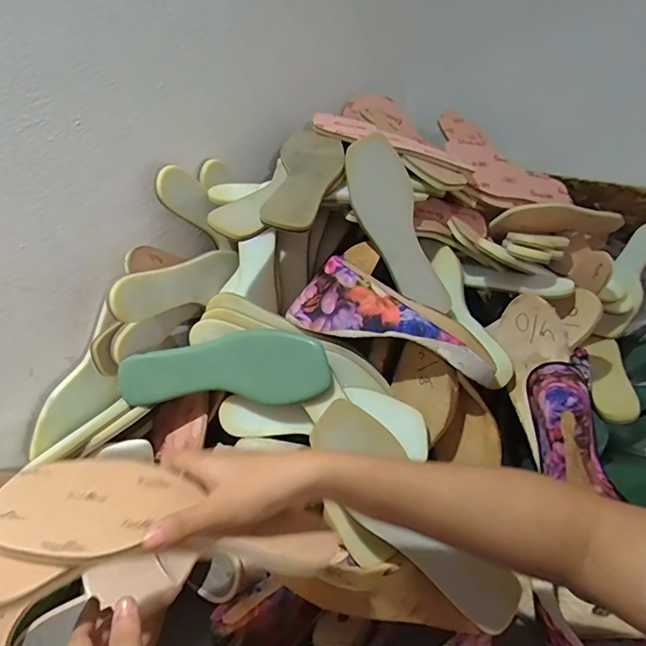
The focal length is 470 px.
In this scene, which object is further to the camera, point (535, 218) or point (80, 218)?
point (535, 218)

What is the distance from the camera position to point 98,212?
52.1 cm

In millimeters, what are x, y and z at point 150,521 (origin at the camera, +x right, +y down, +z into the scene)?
(-120, 138, 327)

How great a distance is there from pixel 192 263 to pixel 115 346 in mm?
131

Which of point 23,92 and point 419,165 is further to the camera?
point 419,165

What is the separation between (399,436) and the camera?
523 millimetres

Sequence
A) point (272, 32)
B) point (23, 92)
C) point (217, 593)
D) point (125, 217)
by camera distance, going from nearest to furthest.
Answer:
point (23, 92)
point (217, 593)
point (125, 217)
point (272, 32)

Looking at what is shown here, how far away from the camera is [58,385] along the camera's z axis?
538 mm

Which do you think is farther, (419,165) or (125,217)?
(419,165)

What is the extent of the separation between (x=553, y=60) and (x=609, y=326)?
0.387 metres

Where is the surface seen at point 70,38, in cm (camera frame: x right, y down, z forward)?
(-23.7, -26.7, 44.2)

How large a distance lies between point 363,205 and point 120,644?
1.570 ft

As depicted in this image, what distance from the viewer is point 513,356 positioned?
0.608 m

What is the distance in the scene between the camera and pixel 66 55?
0.445 m

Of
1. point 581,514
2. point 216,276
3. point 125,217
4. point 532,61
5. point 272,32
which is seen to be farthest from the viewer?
point 272,32

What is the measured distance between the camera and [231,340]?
0.531m

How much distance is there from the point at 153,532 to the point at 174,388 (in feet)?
0.791

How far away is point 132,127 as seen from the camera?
0.518 m

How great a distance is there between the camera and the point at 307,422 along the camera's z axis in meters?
0.531

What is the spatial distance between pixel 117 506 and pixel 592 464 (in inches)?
17.35

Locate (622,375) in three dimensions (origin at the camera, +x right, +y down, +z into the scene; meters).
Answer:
(0.412, 0.073, 0.648)

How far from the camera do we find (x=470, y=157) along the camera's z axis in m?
0.740

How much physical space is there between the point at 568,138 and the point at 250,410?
0.650m
